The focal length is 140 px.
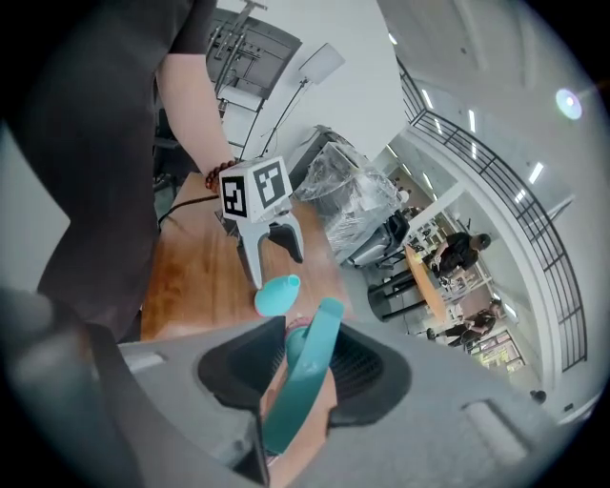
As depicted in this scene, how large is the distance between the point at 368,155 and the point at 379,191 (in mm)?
1959

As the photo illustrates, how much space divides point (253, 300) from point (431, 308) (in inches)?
60.98

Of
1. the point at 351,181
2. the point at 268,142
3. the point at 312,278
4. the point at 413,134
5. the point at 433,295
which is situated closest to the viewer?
the point at 312,278

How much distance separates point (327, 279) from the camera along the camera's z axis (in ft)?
1.643

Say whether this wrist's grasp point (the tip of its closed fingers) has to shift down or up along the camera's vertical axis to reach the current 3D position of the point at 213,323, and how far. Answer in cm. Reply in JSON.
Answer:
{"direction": "down", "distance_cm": 11.5}

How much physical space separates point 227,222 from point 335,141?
1404 mm

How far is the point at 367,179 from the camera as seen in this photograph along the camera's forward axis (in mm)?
725

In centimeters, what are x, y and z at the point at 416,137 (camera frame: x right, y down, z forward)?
(295.6, -288.0, 275.1)

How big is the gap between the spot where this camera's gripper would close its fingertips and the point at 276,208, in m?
0.155

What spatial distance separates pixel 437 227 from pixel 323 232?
12.082ft

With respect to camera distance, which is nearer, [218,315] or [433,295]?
[218,315]

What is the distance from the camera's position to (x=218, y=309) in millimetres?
277

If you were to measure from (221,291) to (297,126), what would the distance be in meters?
1.911

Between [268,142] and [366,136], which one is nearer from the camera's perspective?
[268,142]

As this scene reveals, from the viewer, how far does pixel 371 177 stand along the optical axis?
730 mm

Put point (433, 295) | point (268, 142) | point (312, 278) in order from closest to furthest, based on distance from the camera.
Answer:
point (312, 278)
point (433, 295)
point (268, 142)

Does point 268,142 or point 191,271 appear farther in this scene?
point 268,142

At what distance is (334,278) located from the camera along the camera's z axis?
520 mm

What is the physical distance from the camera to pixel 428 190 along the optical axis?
168.05 inches

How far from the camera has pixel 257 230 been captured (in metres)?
0.208

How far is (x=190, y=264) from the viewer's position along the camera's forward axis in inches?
11.54

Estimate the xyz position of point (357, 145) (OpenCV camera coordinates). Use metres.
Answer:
(0.800, -1.558, 1.916)

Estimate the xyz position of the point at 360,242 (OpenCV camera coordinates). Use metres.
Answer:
(0.494, -0.023, 1.267)

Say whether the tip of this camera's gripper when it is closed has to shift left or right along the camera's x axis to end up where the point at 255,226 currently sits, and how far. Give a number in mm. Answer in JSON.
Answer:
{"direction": "left", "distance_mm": 68}

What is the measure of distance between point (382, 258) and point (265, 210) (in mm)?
1920

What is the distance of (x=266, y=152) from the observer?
156.7 cm

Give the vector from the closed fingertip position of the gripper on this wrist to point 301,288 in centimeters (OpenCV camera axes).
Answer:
(-0.8, 7.8, 31.9)
